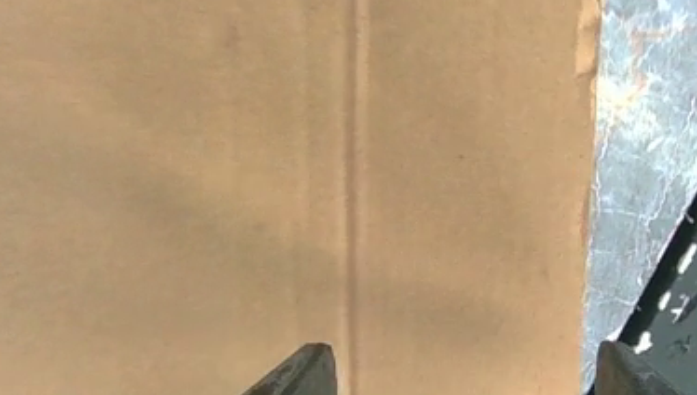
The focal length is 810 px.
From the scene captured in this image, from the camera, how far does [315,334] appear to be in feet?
0.801

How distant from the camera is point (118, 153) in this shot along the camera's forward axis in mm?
228

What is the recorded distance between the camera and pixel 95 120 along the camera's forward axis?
0.225m

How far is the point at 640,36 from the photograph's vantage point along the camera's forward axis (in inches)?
9.84

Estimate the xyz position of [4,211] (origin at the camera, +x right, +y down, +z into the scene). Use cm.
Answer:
(-8.9, 0.4, 22.7)

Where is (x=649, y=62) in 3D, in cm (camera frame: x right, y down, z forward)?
(9.7, -4.4, 25.2)

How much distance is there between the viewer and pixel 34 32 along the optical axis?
0.722 feet

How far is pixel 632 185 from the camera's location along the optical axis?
25.9 cm

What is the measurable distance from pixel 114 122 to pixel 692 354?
0.206m

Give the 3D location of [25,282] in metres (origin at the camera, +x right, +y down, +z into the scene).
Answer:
(-0.085, 0.023, 0.230)

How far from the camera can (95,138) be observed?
22.6 centimetres

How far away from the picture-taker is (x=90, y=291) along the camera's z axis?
0.762ft

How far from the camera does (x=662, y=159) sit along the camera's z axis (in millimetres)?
259
